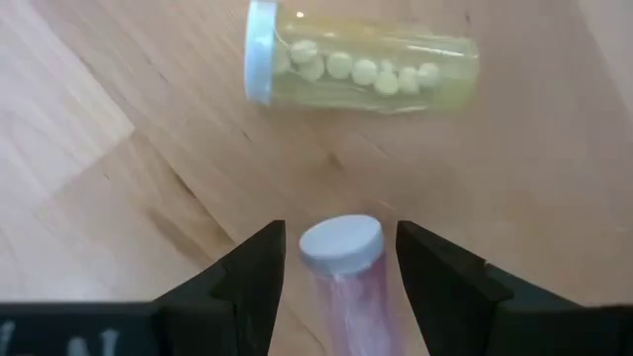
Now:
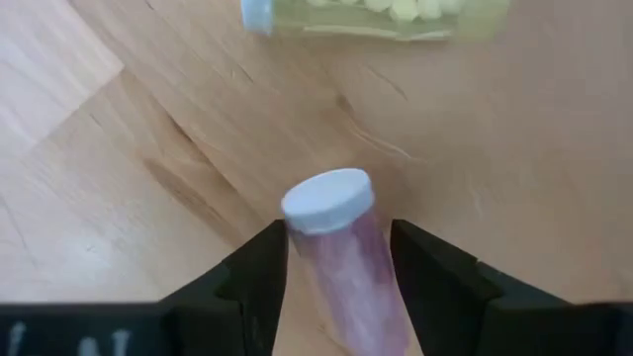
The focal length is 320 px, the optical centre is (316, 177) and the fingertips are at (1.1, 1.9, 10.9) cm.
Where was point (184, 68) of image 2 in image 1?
[190, 131]
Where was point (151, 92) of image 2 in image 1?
[159, 151]
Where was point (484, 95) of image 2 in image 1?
[461, 158]
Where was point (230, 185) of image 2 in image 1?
[228, 236]
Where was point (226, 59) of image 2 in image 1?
[229, 125]
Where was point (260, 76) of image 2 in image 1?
[259, 139]
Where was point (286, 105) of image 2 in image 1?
[281, 164]
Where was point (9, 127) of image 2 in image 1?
[27, 181]
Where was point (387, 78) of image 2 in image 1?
[373, 141]
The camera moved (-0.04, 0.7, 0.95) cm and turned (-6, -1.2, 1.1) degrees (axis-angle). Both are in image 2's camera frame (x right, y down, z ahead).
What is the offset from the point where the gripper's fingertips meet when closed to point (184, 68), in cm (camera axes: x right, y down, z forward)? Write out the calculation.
Match in image 1: (190, 131)
Lens distortion: small
Without the rotation = (190, 131) rotated by (6, 1.2, -1.1) degrees = (194, 99)
Shift in y = 99 − 68 = 31 px
Pixels from centre = 99 − 177 = -78 px
Depth = (focal length × move down − pixels from centre × move ahead) / shift = (320 × 0.7 − (-78) × 0.95) / 31 = (224 − (-74.1)) / 31 = 298.1 / 31 = 9.6 cm
Right of the camera = (x − centre x) × depth / focal length = (184 − 316) × 9.6 / 320 = -4.0 cm
Down from the camera = (y − centre y) × depth / focal length = (68 − 177) × 9.6 / 320 = -3.3 cm
From the fingertips = (right, down, depth) − fingertips = (-4.0, -3.3, 9.6) − (1.1, 1.9, 10.9) = (-5.1, -5.2, -1.3) cm
Would the fingertips close on that exact spot? no
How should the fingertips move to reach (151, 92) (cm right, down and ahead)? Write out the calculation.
Match in image 1: (159, 151)
Lens distortion: small
Without the rotation = (159, 151) rotated by (6, 1.2, -1.1) degrees = (164, 120)
Shift in y = 120 − 92 = 28 px
Pixels from centre = 120 − 177 = -57 px
Depth = (focal length × move down − pixels from centre × move ahead) / shift = (320 × 0.7 − (-57) × 0.95) / 28 = (224 − (-54.15)) / 28 = 278.15 / 28 = 9.9 cm
Right of the camera = (x − centre x) × depth / focal length = (151 − 316) × 9.9 / 320 = -5.1 cm
Down from the camera = (y − centre y) × depth / focal length = (92 − 177) × 9.9 / 320 = -2.6 cm
From the fingertips = (right, down, depth) − fingertips = (-5.1, -2.6, 9.9) − (1.1, 1.9, 10.9) = (-6.2, -4.5, -1.0) cm
Would the fingertips close on that exact spot? no
